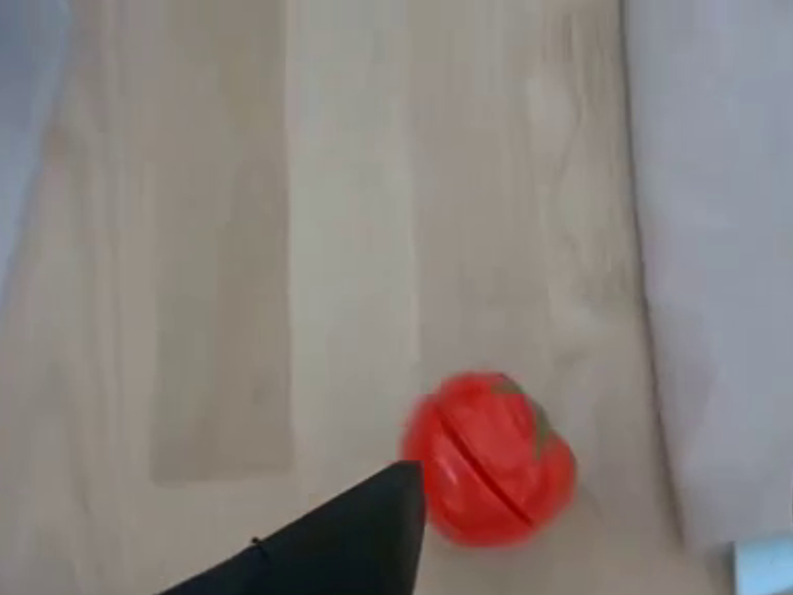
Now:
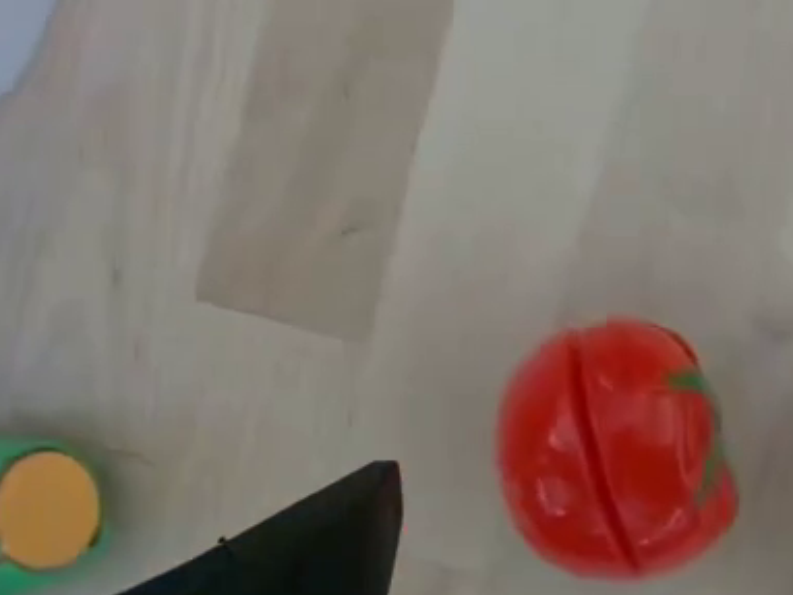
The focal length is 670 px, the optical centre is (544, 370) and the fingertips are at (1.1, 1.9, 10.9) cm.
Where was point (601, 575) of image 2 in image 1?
[508, 541]
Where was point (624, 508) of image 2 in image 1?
[504, 485]
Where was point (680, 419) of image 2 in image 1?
[510, 411]
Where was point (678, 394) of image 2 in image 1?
[504, 396]
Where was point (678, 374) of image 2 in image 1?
[503, 388]
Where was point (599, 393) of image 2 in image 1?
[460, 421]
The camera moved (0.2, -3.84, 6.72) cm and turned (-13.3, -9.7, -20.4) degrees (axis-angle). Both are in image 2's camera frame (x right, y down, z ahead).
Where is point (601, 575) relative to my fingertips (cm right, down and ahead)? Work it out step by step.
Match in image 1: (508, 541)
Lens distortion: small
Without the rotation = (508, 541) rotated by (13.3, 9.7, 20.4) degrees = (591, 382)
Parallax in y = 382 − 575 = -193 px
Pixels from centre = 382 − 370 = 12 px
Depth = (focal length × move down − pixels from centre × move ahead) ÷ parallax = (670 × (-3.84) − 12 × 6.72) ÷ (-193) = (-2572.8 − 80.64) ÷ (-193) = -2653.44 ÷ (-193) = 13.7 cm
Right of the camera = (x − centre x) × depth ÷ focal length = (601 − 544) × 13.7 ÷ 670 = 1.2 cm
Down from the camera = (y − centre y) × depth ÷ focal length = (575 − 370) × 13.7 ÷ 670 = 4.2 cm
Offset = (right, down, depth) − fingertips = (1.2, 4.2, 13.7) − (1.1, 1.9, 10.9) = (0.1, 2.3, 2.8) cm
If I closed now, would that point be between the fingertips? no
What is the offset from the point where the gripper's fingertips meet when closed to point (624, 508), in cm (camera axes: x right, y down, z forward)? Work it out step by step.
Match in image 1: (504, 485)
Lens distortion: small
Without the rotation = (504, 485) rotated by (13.3, 9.7, 20.4) degrees = (606, 330)
Parallax in y = 330 − 508 = -178 px
Pixels from centre = 330 − 370 = -40 px
Depth = (focal length × move down − pixels from centre × move ahead) ÷ parallax = (670 × (-3.84) − (-40) × 6.72) ÷ (-178) = (-2572.8 − (-268.8)) ÷ (-178) = -2304 ÷ (-178) = 12.9 cm
Right of the camera = (x − centre x) × depth ÷ focal length = (624 − 544) × 12.9 ÷ 670 = 1.5 cm
Down from the camera = (y − centre y) × depth ÷ focal length = (508 − 370) × 12.9 ÷ 670 = 2.7 cm
Offset = (right, down, depth) − fingertips = (1.5, 2.7, 12.9) − (1.1, 1.9, 10.9) = (0.4, 0.8, 2.0) cm
If I closed now, would that point be between the fingertips? no
